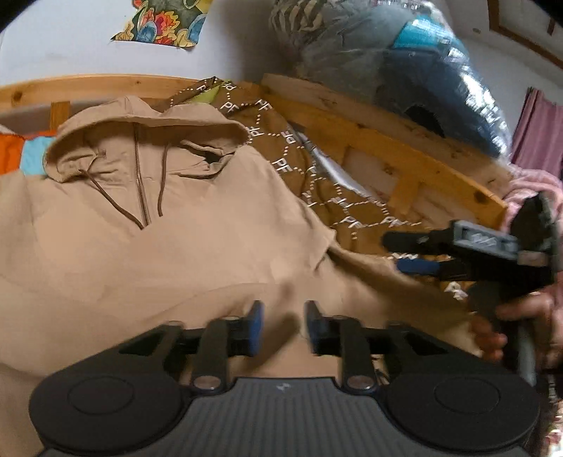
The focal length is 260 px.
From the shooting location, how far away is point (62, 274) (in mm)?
194

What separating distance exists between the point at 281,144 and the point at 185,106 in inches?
7.93

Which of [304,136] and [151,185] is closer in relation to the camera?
[151,185]

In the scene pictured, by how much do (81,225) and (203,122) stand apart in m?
0.237

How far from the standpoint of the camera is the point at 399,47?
0.368m

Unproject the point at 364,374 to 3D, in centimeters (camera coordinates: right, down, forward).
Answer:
(2.1, 3.5, 6.2)

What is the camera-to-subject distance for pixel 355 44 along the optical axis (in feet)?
1.338

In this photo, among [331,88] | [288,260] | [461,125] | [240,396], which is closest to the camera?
[240,396]

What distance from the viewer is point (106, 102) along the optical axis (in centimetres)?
40.7

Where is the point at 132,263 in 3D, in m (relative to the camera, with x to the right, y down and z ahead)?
(-0.160, 0.022, 0.243)

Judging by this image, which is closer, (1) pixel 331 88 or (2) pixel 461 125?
(2) pixel 461 125

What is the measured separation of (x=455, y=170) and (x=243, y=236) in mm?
415

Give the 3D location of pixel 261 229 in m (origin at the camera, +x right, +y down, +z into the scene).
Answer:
(-0.032, -0.018, 0.348)

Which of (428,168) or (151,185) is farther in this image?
(428,168)

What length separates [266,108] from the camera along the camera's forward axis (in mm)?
512

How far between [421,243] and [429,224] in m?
0.370

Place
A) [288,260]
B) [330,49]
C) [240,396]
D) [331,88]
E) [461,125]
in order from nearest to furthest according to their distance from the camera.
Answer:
[240,396]
[288,260]
[461,125]
[330,49]
[331,88]

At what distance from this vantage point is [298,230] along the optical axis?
350 mm

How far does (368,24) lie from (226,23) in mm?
398

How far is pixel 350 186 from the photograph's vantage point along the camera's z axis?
51.3 centimetres

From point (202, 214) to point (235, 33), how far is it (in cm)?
60.6

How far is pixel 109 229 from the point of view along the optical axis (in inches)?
10.76

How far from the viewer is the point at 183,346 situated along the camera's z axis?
0.276 feet
